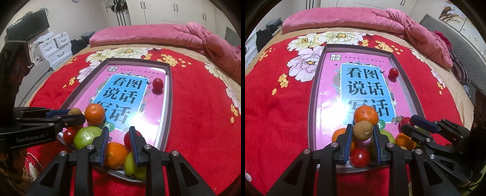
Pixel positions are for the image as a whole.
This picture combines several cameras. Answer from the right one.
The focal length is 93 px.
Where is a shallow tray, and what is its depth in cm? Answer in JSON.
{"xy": [313, 96], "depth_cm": 14.8}
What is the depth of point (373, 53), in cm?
28.0
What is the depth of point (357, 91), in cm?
20.0
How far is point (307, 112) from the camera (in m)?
0.153
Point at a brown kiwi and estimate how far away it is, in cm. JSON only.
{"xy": [362, 130], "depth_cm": 10.6}
